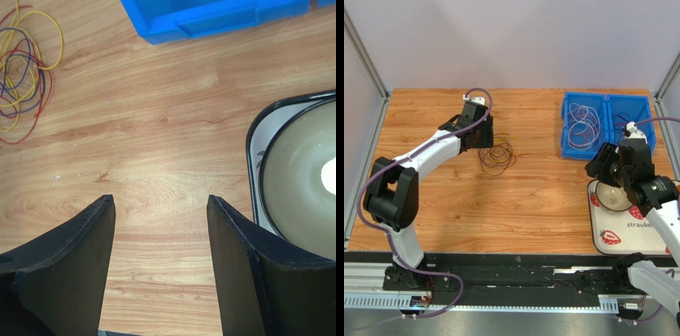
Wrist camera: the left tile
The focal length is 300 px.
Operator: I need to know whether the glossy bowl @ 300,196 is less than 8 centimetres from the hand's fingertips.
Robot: No
